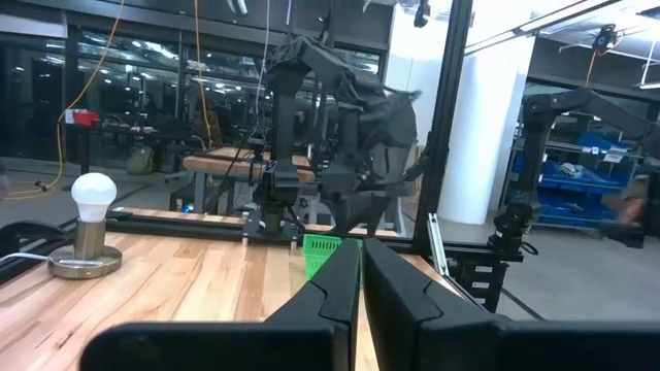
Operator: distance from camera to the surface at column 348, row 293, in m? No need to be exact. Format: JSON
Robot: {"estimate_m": 0.07}
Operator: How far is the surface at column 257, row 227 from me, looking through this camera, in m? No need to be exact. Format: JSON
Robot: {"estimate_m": 0.76}
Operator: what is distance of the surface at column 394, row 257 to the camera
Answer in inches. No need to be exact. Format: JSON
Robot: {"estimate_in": 3}
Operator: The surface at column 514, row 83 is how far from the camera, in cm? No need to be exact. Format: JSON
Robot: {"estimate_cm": 359}
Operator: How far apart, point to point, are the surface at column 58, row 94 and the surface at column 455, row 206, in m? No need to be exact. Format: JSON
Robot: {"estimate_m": 4.49}
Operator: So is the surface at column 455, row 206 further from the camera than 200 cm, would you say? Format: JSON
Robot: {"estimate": true}
